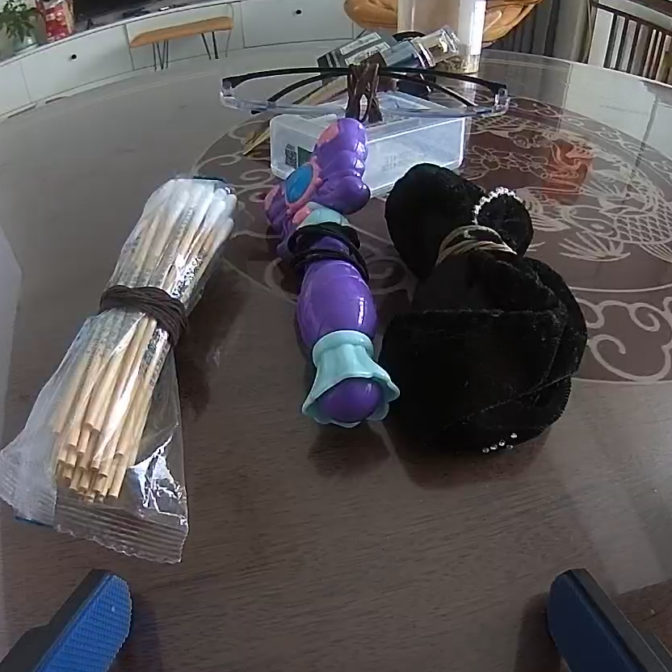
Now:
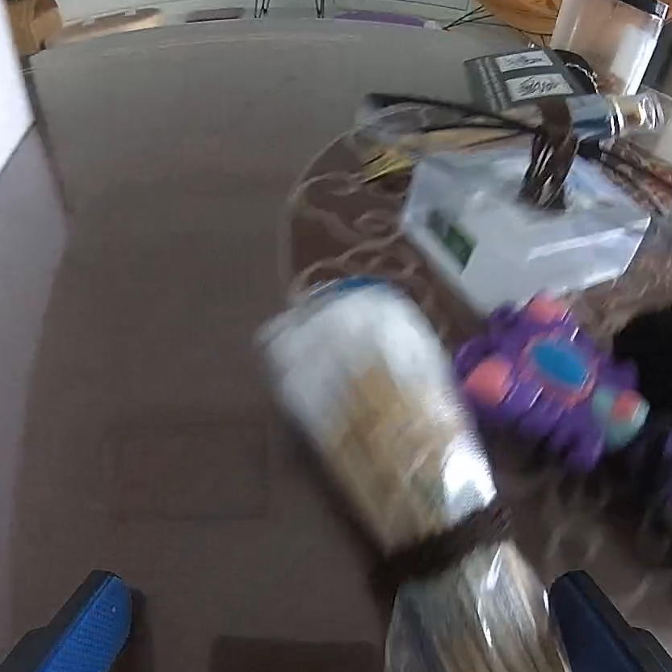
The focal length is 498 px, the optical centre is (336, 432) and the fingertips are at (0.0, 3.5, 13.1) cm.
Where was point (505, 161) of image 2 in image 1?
[338, 105]
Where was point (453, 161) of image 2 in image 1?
[298, 113]
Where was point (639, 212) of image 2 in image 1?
[451, 112]
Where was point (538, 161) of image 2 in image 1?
[353, 90]
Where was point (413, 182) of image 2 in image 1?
[271, 135]
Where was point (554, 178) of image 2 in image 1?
[366, 97]
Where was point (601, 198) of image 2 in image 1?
[417, 110]
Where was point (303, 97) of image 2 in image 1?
[194, 116]
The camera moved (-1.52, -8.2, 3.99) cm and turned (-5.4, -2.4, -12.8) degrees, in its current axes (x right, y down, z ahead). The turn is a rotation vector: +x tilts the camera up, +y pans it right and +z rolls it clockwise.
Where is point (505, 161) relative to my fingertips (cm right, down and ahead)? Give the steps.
In image 1: (338, 105)
Lens distortion: too large to triangulate
Depth by eye ≈ 16.3 cm
Right of the camera ≈ 6.5 cm
Down from the camera ≈ -10.4 cm
From the fingertips = (right, down, depth) - fingertips = (6.5, -10.4, 16.3) - (0.0, 3.5, 13.1) = (6.5, -13.9, 3.2) cm
Would the fingertips close on that exact spot? no
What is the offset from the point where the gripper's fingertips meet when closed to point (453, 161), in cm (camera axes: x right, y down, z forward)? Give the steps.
In image 1: (298, 113)
Lens distortion: too large to triangulate
Depth by eye ≈ 15.8 cm
Right of the camera ≈ 4.2 cm
Down from the camera ≈ -9.9 cm
From the fingertips = (right, down, depth) - fingertips = (4.2, -9.9, 15.8) - (0.0, 3.5, 13.1) = (4.2, -13.4, 2.7) cm
Would the fingertips close on that exact spot? no
